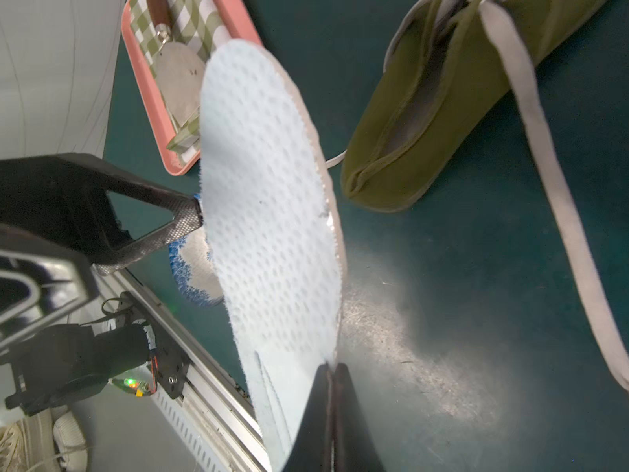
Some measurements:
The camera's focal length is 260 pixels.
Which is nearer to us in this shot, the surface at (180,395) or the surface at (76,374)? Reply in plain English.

Measured from the camera, the closer of the surface at (180,395) and the surface at (76,374) is the surface at (76,374).

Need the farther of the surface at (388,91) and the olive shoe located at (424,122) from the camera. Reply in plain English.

Between the surface at (388,91) and the olive shoe located at (424,122), the object deeper in the scene is the surface at (388,91).

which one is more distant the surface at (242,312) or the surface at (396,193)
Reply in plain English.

Between the surface at (242,312) and the surface at (396,193), the one lying at greater depth is the surface at (396,193).

